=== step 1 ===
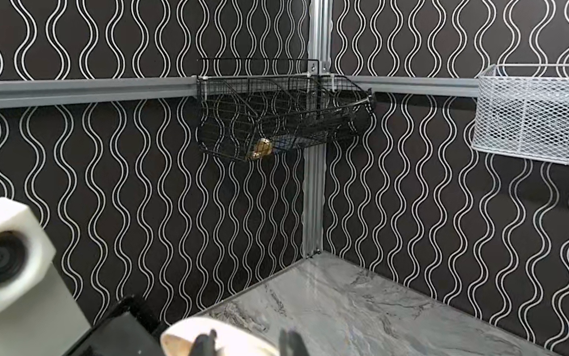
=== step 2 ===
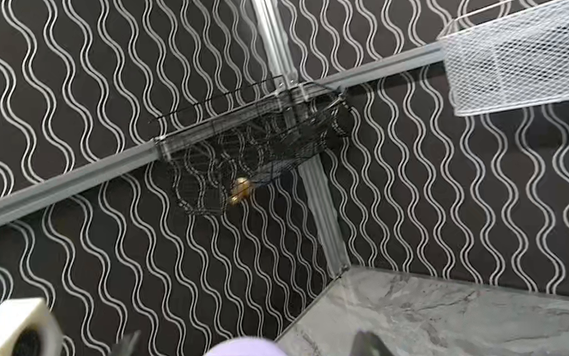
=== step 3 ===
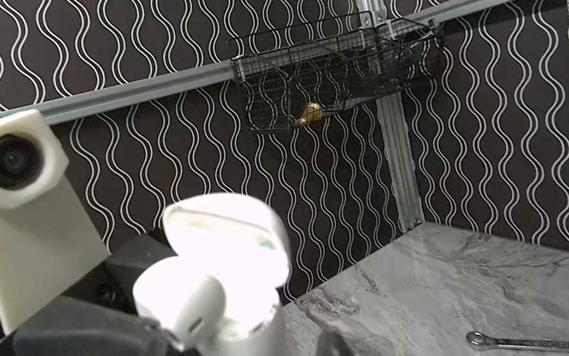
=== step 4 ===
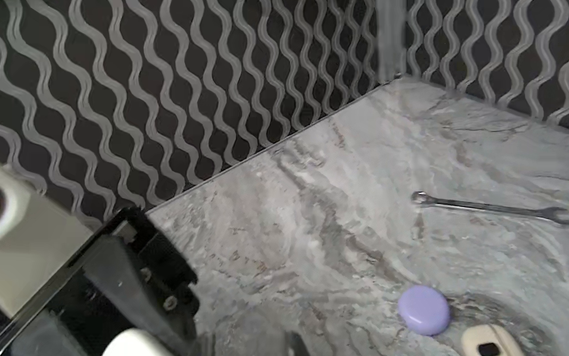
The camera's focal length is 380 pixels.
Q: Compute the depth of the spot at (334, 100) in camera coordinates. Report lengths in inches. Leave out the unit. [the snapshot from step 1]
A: 34.7
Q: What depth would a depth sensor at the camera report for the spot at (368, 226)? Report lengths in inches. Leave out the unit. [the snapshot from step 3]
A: 34.3
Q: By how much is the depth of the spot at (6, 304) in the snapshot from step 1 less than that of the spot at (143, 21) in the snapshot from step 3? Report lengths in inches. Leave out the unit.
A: 16.3
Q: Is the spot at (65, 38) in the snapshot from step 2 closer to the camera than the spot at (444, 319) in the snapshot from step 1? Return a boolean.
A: True
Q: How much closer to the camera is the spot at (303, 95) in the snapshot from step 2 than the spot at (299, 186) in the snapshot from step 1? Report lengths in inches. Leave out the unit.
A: 5.5
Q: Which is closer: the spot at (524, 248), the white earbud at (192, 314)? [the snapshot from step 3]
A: white earbud at (192, 314)
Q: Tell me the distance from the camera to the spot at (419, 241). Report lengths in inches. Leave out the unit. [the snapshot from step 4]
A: 20.2
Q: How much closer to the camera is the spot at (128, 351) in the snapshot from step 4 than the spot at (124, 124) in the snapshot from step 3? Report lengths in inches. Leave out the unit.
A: 16.7
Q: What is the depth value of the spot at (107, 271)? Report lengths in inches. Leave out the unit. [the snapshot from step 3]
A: 6.3
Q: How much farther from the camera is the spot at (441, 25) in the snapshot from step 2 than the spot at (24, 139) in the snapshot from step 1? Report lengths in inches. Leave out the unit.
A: 6.4
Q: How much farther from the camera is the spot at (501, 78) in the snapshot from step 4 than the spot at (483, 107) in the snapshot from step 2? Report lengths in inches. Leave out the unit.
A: 7.9
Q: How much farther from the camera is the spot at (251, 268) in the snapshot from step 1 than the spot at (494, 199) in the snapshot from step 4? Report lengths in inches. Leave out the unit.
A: 13.4
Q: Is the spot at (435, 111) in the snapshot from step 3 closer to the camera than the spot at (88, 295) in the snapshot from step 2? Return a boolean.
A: False
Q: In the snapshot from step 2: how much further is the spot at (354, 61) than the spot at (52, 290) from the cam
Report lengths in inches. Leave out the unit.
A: 9.6
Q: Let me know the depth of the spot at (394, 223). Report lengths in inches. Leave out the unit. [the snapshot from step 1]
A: 34.6
